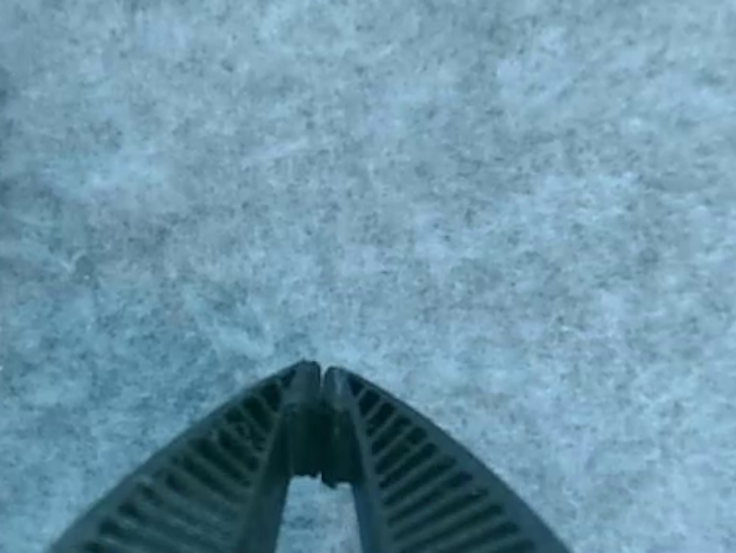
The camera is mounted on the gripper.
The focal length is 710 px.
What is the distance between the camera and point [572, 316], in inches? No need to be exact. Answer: 5
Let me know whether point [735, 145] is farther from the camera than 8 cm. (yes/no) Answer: Yes
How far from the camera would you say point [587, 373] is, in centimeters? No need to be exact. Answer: 14
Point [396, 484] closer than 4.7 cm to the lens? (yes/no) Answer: No
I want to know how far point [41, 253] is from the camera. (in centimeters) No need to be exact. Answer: 15
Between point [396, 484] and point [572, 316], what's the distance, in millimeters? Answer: 57
